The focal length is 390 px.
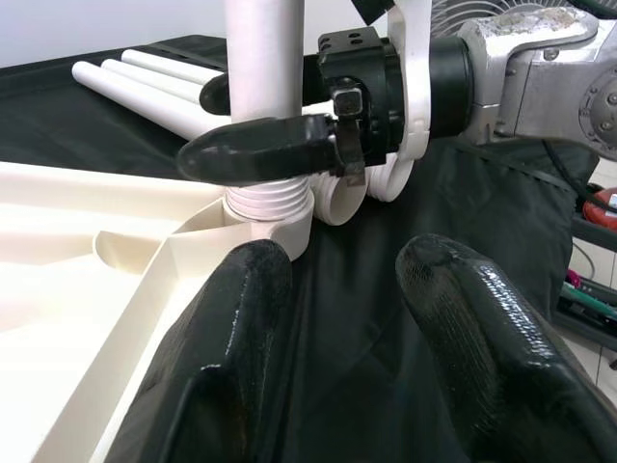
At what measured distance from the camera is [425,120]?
16.9 centimetres

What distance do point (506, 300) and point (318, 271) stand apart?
0.20 meters

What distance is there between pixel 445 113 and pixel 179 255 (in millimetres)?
152

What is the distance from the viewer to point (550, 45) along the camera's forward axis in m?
0.16

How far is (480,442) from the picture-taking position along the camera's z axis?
0.06 metres

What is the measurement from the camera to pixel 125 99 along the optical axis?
1.369 feet

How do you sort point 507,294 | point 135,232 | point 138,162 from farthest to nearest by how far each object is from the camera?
point 138,162 > point 135,232 > point 507,294

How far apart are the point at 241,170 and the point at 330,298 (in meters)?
0.11

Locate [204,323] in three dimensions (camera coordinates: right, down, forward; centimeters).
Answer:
(-1.8, 1.5, 6.4)

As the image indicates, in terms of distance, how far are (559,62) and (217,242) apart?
0.18 m

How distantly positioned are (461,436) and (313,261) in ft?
0.66

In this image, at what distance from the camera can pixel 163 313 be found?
0.20 meters

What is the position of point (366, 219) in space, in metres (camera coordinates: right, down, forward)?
(0.041, -0.008, 0.313)

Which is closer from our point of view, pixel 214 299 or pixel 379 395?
pixel 214 299

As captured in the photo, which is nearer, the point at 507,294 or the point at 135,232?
the point at 507,294

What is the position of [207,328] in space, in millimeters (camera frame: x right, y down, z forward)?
(-17, 16, 63)

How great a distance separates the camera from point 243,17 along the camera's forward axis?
16.6 cm

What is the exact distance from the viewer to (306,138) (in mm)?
165

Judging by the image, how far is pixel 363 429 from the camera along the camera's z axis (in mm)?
176

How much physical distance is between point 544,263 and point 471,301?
0.848 ft

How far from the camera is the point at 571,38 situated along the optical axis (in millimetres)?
159

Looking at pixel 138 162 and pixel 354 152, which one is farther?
pixel 138 162

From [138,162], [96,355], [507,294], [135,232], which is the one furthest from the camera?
[138,162]
